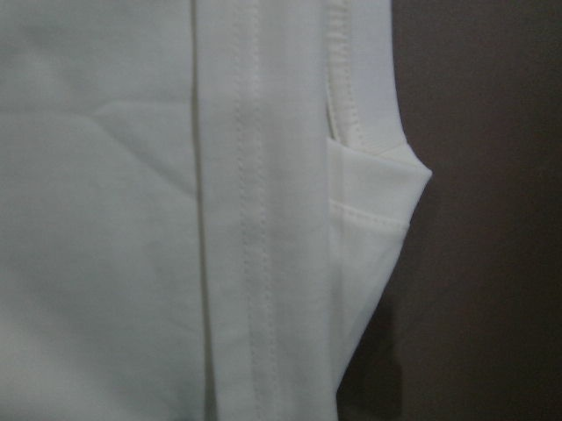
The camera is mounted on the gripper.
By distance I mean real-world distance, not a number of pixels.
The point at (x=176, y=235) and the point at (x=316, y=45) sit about 80 mm from each other.
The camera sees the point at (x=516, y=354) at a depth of 173 mm.
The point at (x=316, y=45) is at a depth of 140 mm.
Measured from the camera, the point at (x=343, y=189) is 147 mm away.
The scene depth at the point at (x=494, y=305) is 169 mm.
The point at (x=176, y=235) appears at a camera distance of 133 mm.
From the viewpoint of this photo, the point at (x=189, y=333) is 134 mm away.
